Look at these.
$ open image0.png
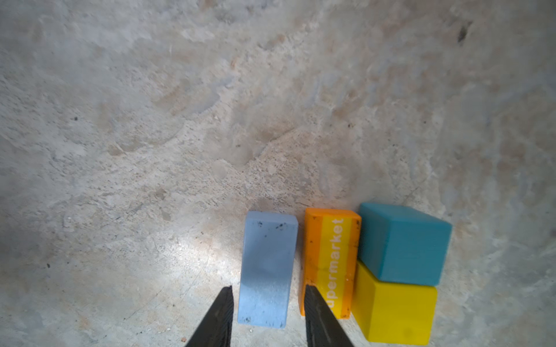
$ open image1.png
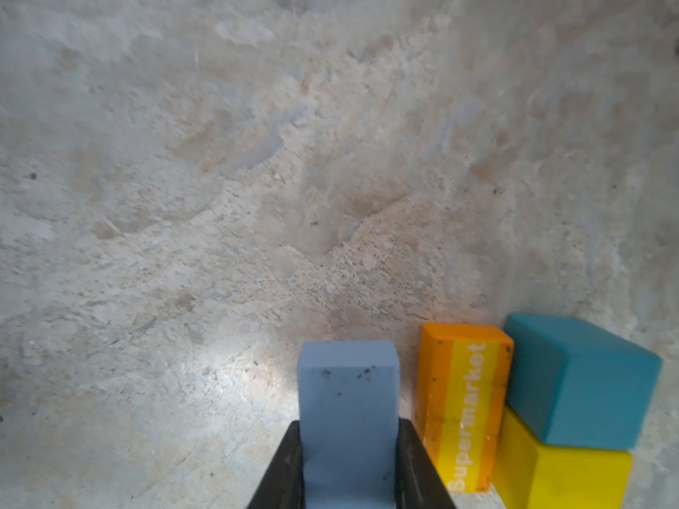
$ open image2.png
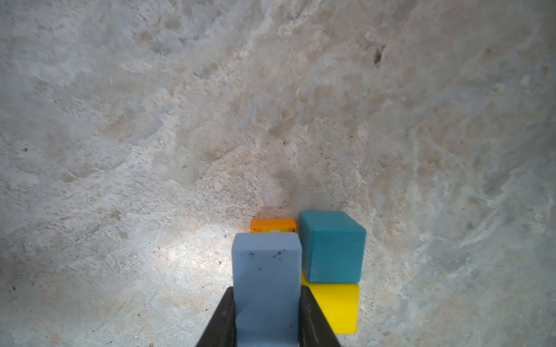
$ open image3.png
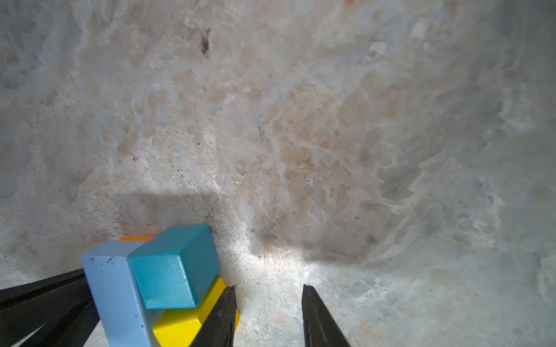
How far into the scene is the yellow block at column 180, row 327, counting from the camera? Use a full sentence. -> From the look of it, the yellow block at column 180, row 327 is 9.8 cm from the camera.
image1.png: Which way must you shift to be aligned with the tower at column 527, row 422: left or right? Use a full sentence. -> Relative to the gripper, the tower at column 527, row 422 is on the right.
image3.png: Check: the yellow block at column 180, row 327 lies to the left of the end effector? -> Yes
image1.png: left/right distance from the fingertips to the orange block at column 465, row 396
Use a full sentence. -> Seen from the wrist camera, the orange block at column 465, row 396 is offset from the fingertips by 4.1 cm right.
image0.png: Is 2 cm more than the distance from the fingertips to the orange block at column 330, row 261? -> No
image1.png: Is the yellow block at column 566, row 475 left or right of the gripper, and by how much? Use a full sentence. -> The left-right offset of the yellow block at column 566, row 475 with respect to the end effector is 6.7 cm right.
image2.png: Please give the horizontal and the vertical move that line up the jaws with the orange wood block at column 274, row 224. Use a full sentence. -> To point right at the orange wood block at column 274, row 224, I need to shift 0.5 cm right and 1.5 cm up.
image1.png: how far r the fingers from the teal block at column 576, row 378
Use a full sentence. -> The separation between the fingertips and the teal block at column 576, row 378 measures 7.0 cm.
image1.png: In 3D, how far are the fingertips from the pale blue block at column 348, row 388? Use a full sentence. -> Measured from the fingertips, the pale blue block at column 348, row 388 is 2.4 cm away.
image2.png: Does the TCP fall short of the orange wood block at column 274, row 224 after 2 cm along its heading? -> Yes
